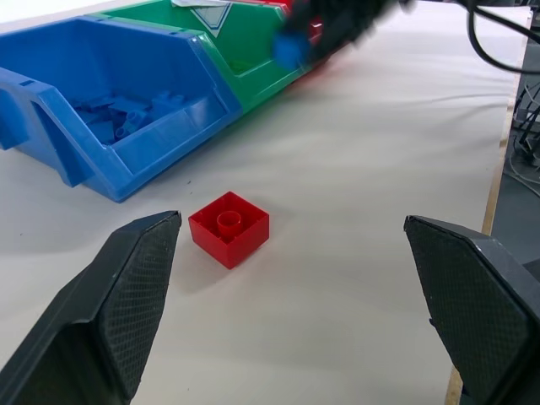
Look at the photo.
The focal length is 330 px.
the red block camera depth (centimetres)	17
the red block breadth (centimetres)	4
